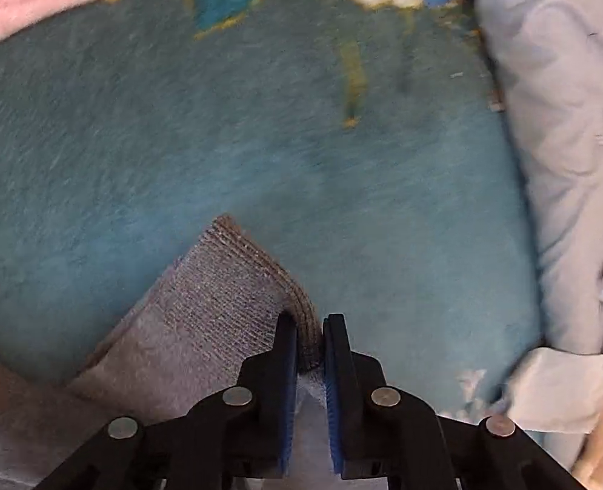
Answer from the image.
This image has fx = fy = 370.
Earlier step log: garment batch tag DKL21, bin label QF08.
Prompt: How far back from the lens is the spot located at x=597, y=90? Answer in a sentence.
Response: That's 0.247m.

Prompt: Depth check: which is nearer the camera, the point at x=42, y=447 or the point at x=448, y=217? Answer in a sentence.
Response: The closer one is the point at x=42, y=447.

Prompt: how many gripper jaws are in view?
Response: two jaws

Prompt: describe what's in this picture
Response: A black two-jaw gripper is at the ribbed edge of a piece of knit fabric, with other pieces of fabric lying around it on a soft surface.

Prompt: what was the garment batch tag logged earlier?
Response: DKL21

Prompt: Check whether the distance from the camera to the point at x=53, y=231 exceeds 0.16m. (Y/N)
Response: N

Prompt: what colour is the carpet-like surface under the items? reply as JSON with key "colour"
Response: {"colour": "teal"}

